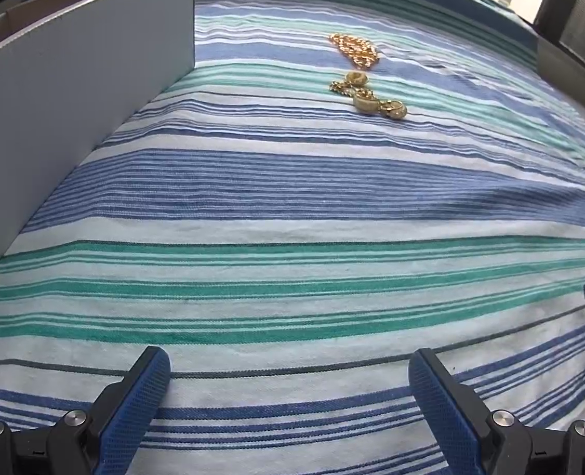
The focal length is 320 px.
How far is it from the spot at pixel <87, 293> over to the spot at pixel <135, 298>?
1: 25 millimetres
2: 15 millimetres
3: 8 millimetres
1
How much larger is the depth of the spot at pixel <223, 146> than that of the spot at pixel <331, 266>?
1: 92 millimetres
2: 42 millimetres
2
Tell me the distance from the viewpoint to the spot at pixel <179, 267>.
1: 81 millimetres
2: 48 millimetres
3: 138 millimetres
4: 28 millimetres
3
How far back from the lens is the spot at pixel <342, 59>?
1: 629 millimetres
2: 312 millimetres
2
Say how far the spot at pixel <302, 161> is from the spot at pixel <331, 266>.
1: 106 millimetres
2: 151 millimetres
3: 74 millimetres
3
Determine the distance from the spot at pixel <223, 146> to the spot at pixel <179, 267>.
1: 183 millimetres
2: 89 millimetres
2
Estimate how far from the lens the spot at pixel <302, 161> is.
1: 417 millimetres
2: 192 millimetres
2
